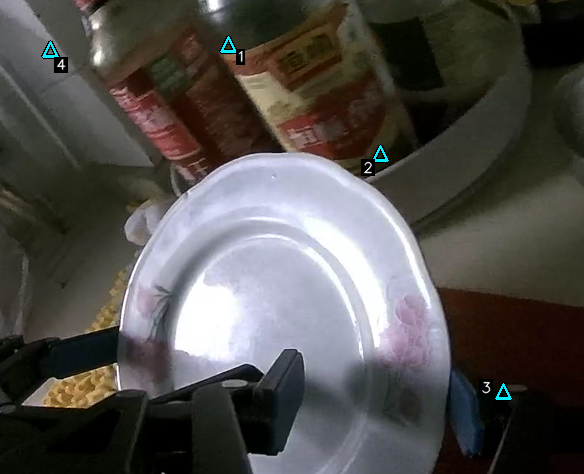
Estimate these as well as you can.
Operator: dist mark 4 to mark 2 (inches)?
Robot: 13.0 in
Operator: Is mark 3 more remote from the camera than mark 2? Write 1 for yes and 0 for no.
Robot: 0
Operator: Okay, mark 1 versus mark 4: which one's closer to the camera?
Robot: mark 1
